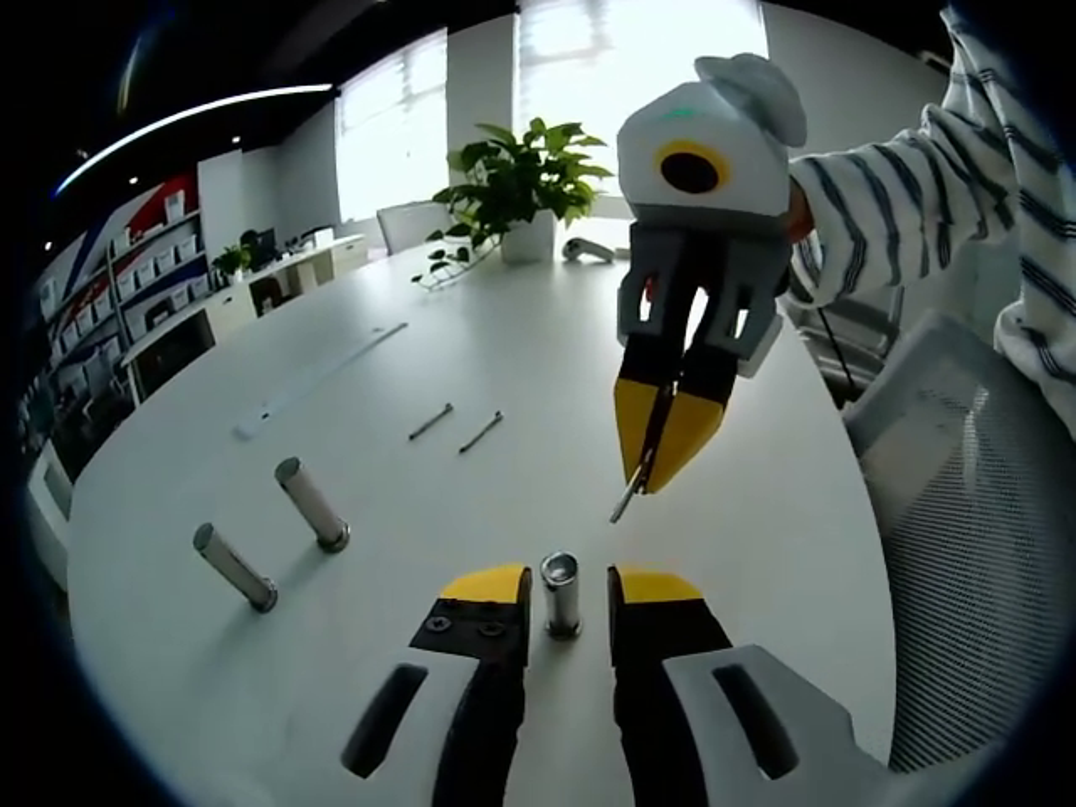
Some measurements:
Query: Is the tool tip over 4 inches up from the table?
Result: nope
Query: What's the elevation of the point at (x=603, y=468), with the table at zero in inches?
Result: 0.0
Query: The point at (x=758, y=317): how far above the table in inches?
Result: 5.2
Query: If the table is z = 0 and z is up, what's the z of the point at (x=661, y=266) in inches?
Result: 5.6
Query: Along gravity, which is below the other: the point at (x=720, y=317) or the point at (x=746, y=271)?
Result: point at (x=720, y=317)
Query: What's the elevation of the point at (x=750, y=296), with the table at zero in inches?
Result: 5.4
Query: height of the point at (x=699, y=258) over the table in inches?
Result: 5.8
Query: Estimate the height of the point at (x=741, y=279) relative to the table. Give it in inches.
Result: 5.7
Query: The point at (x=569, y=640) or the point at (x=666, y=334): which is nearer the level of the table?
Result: point at (x=569, y=640)
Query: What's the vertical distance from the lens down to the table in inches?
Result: 7.0
